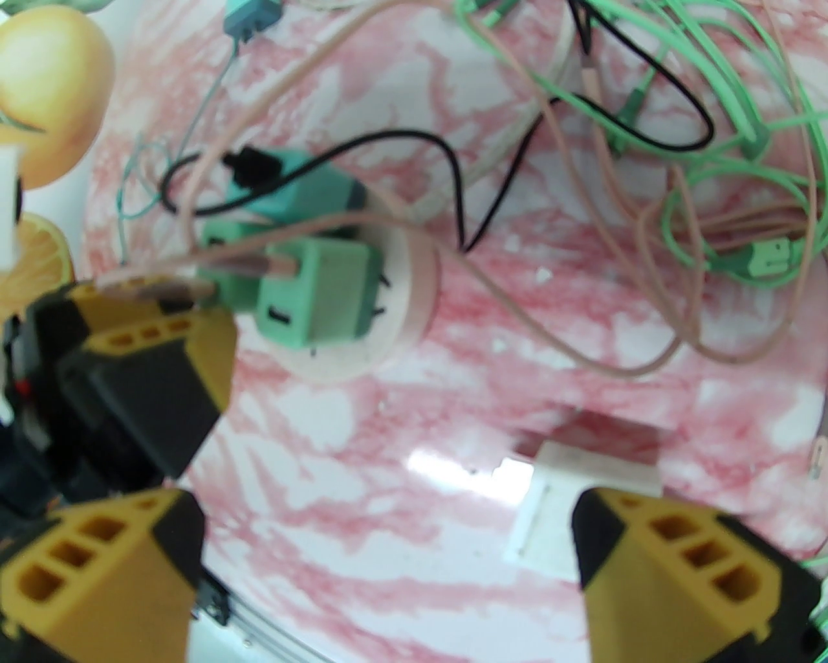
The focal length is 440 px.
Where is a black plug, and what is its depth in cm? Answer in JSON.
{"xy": [254, 166], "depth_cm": 13.5}
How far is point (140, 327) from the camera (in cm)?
13.7
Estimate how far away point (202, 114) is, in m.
0.296
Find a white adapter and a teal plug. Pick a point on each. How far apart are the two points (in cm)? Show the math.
White adapter: at (541, 544), depth ≈ 14.8 cm
Teal plug: at (326, 305), depth ≈ 15.2 cm
Difference in the image plane ≈ 12.8 cm
Depth difference = 15.2 - 14.8 = 0.4 cm
Distance = √(difference in the image plane² + depth difference²) = √(12.8² + 0.4²) = 12.8 cm
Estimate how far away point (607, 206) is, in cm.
16.0
